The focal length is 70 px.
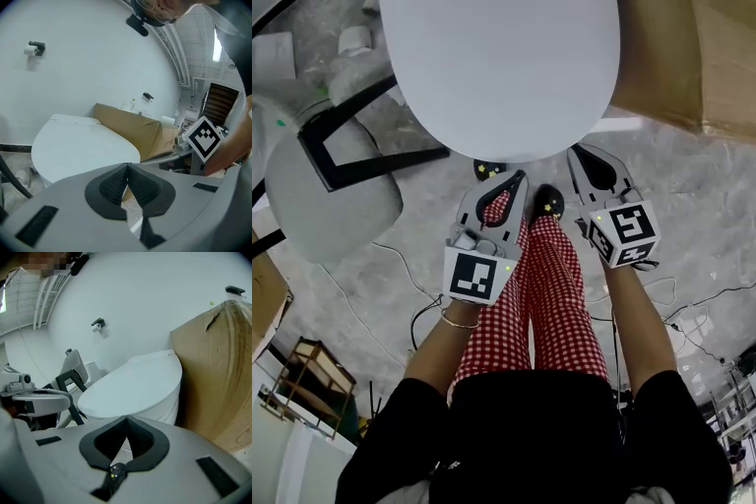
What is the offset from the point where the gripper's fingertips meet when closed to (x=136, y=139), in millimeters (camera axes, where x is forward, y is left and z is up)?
(275, -45, -20)

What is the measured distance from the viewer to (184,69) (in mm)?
1670

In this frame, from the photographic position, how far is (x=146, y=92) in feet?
4.601

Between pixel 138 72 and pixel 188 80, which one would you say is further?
pixel 188 80

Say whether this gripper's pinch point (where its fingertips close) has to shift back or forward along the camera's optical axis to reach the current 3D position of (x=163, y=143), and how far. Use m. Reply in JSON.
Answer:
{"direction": "forward", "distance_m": 0.266}

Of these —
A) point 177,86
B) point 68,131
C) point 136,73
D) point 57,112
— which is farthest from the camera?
point 177,86

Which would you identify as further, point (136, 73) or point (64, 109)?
point (136, 73)

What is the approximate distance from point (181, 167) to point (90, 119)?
27.49 inches

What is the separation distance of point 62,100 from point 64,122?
394 mm

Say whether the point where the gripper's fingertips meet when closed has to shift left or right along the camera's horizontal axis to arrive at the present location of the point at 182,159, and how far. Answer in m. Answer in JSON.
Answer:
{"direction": "right", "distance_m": 0.104}

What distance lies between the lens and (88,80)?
701 mm

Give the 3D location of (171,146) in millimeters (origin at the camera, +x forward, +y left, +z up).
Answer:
(554, -379, -166)

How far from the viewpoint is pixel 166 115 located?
256.9cm

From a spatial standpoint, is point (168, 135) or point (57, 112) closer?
point (168, 135)

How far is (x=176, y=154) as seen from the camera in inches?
5.32

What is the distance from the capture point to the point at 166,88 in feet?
6.393

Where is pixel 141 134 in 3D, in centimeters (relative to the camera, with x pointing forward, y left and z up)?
(36.1, -7.9, -4.0)

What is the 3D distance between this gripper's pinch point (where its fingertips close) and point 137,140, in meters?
0.274

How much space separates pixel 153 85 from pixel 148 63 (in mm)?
474

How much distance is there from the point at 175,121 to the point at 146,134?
180.20 inches

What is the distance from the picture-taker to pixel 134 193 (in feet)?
0.264

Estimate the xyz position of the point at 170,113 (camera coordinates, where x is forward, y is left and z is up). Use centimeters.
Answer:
(284.5, -187.0, 53.0)

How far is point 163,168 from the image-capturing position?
5.30 inches

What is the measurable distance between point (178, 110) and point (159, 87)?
3070 millimetres

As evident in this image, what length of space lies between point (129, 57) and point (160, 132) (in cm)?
122.4

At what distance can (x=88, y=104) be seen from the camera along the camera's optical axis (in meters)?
0.800

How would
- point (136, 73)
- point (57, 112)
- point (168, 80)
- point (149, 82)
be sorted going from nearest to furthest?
point (57, 112), point (136, 73), point (149, 82), point (168, 80)
